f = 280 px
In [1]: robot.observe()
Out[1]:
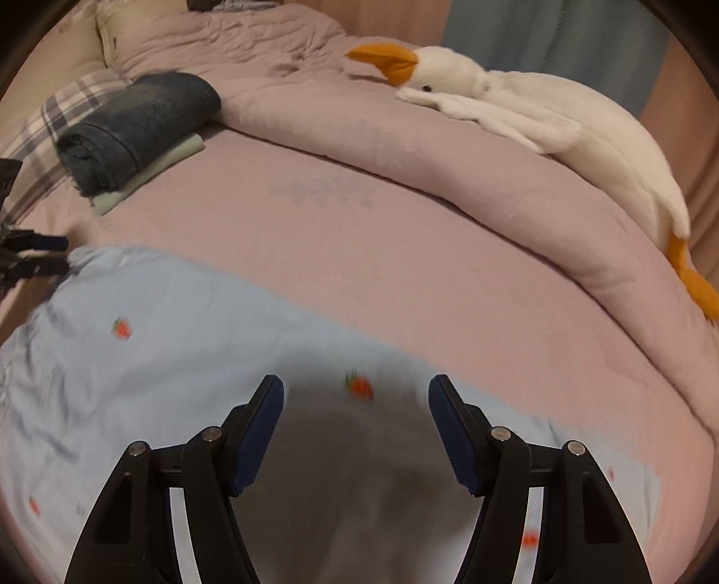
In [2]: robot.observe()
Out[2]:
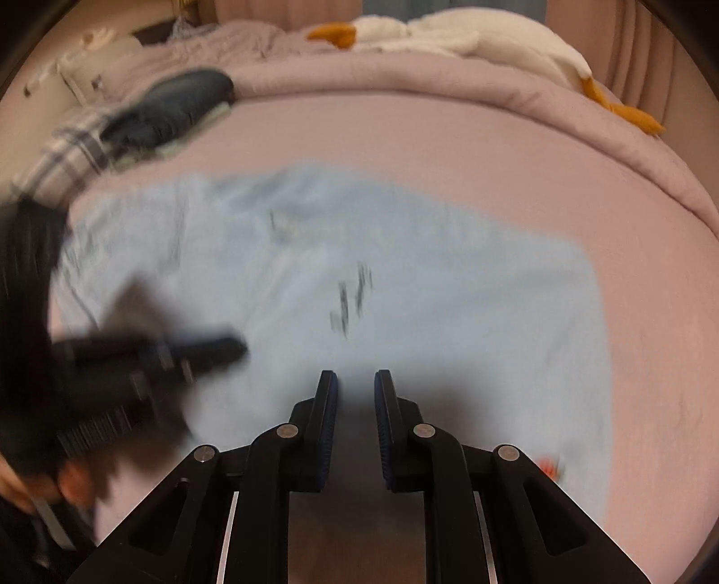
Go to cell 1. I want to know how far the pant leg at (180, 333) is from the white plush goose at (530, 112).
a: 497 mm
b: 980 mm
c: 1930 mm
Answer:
a
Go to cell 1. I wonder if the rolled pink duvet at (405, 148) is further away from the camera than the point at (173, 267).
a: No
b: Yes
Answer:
b
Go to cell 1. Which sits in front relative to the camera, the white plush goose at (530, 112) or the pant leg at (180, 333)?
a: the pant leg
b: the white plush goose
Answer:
a
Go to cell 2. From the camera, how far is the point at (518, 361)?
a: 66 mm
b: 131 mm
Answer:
b
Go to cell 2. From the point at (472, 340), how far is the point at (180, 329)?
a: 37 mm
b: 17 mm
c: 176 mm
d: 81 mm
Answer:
c
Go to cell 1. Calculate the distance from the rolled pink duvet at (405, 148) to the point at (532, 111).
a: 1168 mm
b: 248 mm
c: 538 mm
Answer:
b
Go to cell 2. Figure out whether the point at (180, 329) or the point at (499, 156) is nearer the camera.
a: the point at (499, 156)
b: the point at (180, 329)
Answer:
b
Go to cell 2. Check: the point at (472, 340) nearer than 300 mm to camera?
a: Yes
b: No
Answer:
a
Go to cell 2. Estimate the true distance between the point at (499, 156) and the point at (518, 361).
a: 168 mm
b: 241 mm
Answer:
b
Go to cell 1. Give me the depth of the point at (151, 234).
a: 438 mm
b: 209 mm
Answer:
b
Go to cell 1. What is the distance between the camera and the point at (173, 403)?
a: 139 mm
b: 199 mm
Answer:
a
